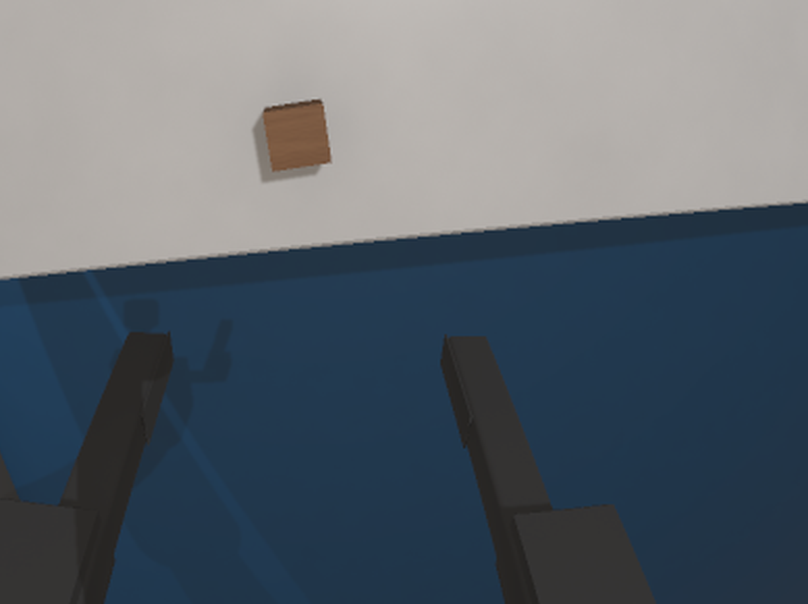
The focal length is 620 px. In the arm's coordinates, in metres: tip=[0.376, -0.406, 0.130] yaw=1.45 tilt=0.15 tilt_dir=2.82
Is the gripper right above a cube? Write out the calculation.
Cube: pixel (295, 135)
Where the gripper would land: (301, 236)
Gap right in the image ≈ -0.003 m
Gap up in the image ≈ 0.046 m
Image right, in the arm's axes = (cos(yaw), sin(yaw)) = (cos(1.45), sin(1.45)) = (0.121, 0.993)
Image up, in the arm's axes = (-sin(yaw), cos(yaw)) = (-0.993, 0.121)
Move = gap right × image right + gap up × image up = -0.003 × (0.121, 0.993) + 0.046 × (-0.993, 0.121) = (-0.046, 0.003) m
New position = tip + move = (0.376, -0.406) + (-0.046, 0.003) = (0.330, -0.403) m
Length of the move = √((-0.046)² + 0.003²) = 0.046 m
Lined up (within 0.02 m)? 0.046 ≥ 0.02, so no
